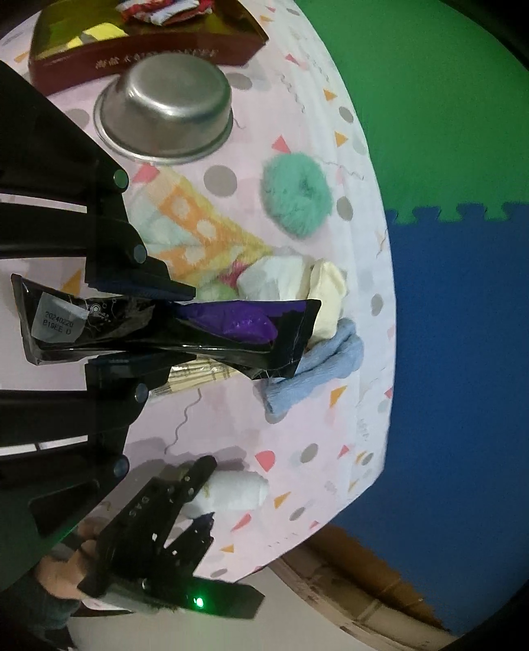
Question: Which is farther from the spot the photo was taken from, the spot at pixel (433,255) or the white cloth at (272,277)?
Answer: The spot at pixel (433,255)

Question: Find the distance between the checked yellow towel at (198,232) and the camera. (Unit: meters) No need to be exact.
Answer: Around 0.17 m

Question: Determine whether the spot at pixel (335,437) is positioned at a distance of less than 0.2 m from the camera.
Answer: Nope

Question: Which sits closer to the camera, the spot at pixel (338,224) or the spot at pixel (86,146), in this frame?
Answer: The spot at pixel (86,146)

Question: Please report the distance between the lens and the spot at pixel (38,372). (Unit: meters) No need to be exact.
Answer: Around 0.13 m

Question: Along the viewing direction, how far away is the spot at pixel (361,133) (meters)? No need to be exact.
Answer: Around 0.27 m

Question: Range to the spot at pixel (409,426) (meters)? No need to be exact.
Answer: Around 0.38 m

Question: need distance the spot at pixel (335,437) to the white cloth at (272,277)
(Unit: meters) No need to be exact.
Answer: Around 0.27 m

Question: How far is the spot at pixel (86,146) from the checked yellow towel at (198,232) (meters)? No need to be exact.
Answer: Around 0.12 m

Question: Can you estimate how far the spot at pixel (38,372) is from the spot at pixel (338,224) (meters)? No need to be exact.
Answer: Around 0.33 m

